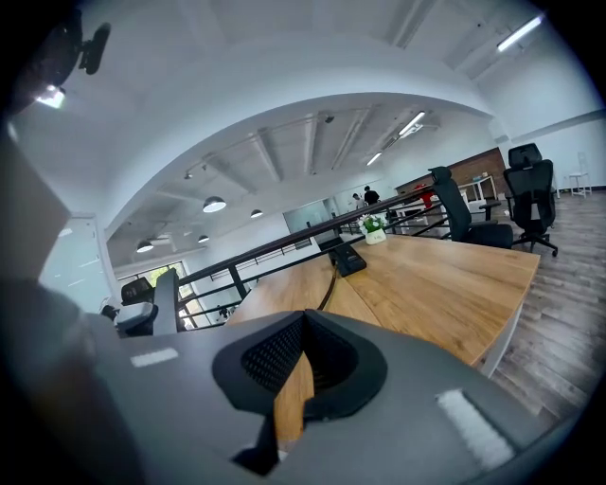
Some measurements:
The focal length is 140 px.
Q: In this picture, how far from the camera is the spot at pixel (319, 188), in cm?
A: 598.3 centimetres.
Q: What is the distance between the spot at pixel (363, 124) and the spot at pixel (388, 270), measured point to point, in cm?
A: About 468.0 centimetres apart.
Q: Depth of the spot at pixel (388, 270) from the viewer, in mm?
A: 472 millimetres or so.
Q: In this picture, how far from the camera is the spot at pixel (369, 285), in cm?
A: Approximately 43.4 centimetres.
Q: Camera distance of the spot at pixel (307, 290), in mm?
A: The depth is 582 millimetres.
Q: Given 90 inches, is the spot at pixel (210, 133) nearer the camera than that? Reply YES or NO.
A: YES
